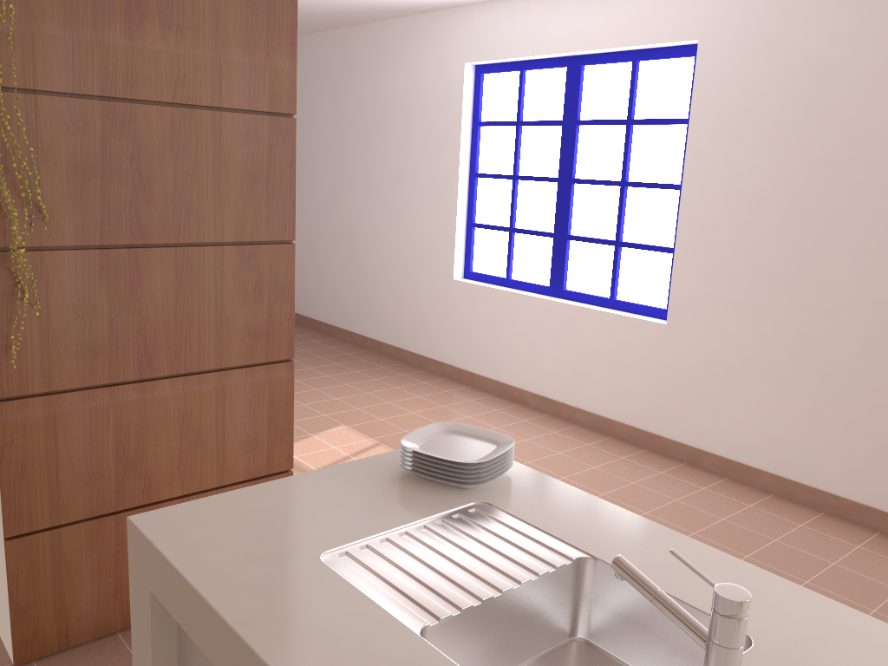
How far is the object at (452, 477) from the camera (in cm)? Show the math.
Edges: (406, 469), (511, 467)
Actual span ~ 23.6 cm
Apparent span = sqrt((511 - 406)**2 + (469 - 467)**2) = 105 px
Focal length ~ 770 px
Depth = focal length * actual span / apparent span = 770 * 23.6 / 105 = 173.1 cm
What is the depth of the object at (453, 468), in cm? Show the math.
Edges: (407, 468), (509, 467)
Actual span ~ 22.9 cm
Apparent span = sqrt((509 - 407)**2 + (468 - 467)**2) = 102 px
Depth = focal length * actual span / apparent span = 770 * 22.9 / 102 = 172.9 cm
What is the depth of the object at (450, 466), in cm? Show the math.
Edges: (400, 464), (511, 465)
Actual span ~ 24.9 cm
Apparent span = sqrt((511 - 400)**2 + (465 - 464)**2) = 111 px
Depth = focal length * actual span / apparent span = 770 * 24.9 / 111 = 172.7 cm
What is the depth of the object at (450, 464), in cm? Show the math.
Edges: (400, 459), (512, 459)
Actual span ~ 24.9 cm
Apparent span = 512 - 400 = 112 px
Depth = focal length * actual span / apparent span = 770 * 24.9 / 112 = 171.2 cm
